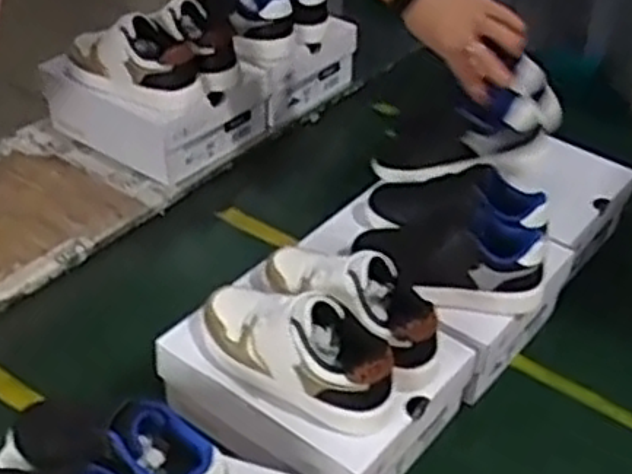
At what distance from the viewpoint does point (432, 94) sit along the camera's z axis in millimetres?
1424

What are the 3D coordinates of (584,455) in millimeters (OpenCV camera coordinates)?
(262, 213, 853)

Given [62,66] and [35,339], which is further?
[62,66]

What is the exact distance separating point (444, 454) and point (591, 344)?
266mm

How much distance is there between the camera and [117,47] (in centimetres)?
108.2

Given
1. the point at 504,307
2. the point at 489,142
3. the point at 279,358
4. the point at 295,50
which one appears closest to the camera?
the point at 279,358

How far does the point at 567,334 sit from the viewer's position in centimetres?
102.1

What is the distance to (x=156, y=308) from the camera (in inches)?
46.13

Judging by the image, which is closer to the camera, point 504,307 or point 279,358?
point 279,358

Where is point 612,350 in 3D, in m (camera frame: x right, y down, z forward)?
(0.342, 0.131, 1.012)

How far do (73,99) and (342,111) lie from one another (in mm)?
397

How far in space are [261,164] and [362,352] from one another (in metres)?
0.533

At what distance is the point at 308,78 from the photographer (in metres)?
1.274

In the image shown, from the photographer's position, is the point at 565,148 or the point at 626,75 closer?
the point at 565,148

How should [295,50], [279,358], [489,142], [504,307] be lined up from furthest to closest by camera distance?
[295,50] → [489,142] → [504,307] → [279,358]

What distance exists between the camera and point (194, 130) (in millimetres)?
1119

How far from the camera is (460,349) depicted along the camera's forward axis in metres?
0.846

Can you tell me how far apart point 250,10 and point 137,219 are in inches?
12.74

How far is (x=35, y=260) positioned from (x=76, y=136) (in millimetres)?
246

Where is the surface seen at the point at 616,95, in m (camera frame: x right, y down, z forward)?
(0.447, -0.210, 1.315)

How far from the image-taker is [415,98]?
145.1cm

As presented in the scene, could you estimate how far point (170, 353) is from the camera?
82.4 centimetres

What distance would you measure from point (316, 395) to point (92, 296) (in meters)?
0.433
